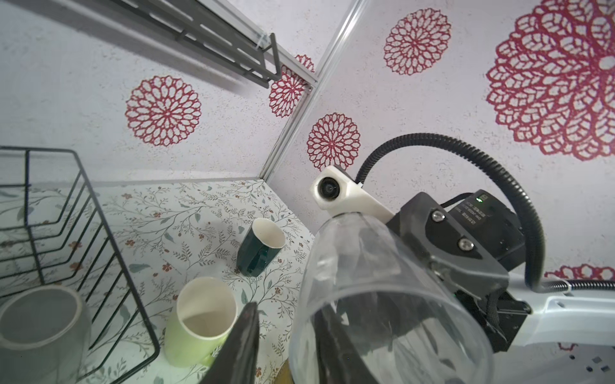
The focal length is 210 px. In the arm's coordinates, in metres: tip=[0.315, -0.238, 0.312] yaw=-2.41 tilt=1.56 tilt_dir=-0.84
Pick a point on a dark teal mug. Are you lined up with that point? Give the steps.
Dark teal mug: pixel (259, 249)
Where the gripper would land, going straight down: below the picture
Gap right in the picture ≈ 0.058 m
Gap up in the picture ≈ 0.279 m
Picture right, in the arm's axes = (cos(yaw), sin(yaw)) = (cos(-2.41), sin(-2.41)) = (-0.744, -0.668)
Picture up, in the arm's axes = (-sin(yaw), cos(yaw)) = (0.668, -0.744)
Move = gap right × picture right + gap up × picture up = 0.058 × (-0.744, -0.668) + 0.279 × (0.668, -0.744) = (0.143, -0.246) m
Target = tip + move = (0.315, -0.238) + (0.143, -0.246) = (0.458, -0.484) m
Distance to move = √(0.143² + (-0.246)²) = 0.285 m
Lined up (within 0.02 m)? 0.285 ≥ 0.02, so no
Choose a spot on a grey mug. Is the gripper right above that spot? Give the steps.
Grey mug: pixel (40, 325)
Where the gripper would land, going straight down: below the picture
Gap right in the picture ≈ -0.135 m
Gap up in the picture ≈ 0.055 m
Picture right, in the arm's axes = (cos(yaw), sin(yaw)) = (cos(-2.41), sin(-2.41)) = (-0.744, -0.668)
Picture up, in the arm's axes = (-sin(yaw), cos(yaw)) = (0.668, -0.744)
Move = gap right × picture right + gap up × picture up = -0.135 × (-0.744, -0.668) + 0.055 × (0.668, -0.744) = (0.137, 0.049) m
Target = tip + move = (0.315, -0.238) + (0.137, 0.049) = (0.452, -0.189) m
Distance to move = √(0.137² + 0.049²) = 0.145 m
Lined up (within 0.02 m)? 0.145 ≥ 0.02, so no
